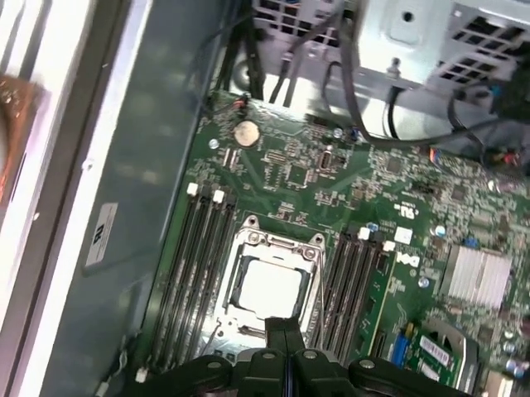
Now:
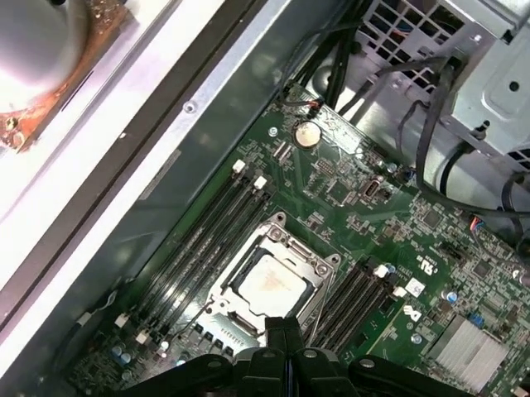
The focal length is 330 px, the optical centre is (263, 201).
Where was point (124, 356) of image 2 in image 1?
out of view
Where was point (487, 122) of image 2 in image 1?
[396, 60]
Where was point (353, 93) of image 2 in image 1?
[276, 77]
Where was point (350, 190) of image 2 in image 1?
[307, 169]
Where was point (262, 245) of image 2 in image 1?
[245, 253]
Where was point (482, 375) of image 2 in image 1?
[496, 292]
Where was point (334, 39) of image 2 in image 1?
[238, 34]
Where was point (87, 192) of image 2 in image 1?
[24, 281]
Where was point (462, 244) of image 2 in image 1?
[431, 177]
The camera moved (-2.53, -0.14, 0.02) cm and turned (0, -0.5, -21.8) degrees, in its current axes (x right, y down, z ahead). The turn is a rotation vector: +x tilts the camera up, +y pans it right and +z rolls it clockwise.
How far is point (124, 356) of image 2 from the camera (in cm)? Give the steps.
Match in image 1: out of view, so can't triangulate
Depth by eye: about 25.5 cm
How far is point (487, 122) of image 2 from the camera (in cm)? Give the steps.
Match in image 1: (396, 60)
Lens distortion: small
Corrected for the turn = (396, 60) rotated by (0, 0.5, 21.8) degrees = (442, 120)
Shift in x = 442 - 487 = -45 px
Pixels from centre = 442 - 263 = 179 px
Depth = (focal length * move right - pixels from centre * move ahead) / shift = (330 * (-2.53) - 179 * 0.02) / (-45) = (-834.9 - 3.58) / (-45) = -838.48 / (-45) = 18.6 cm
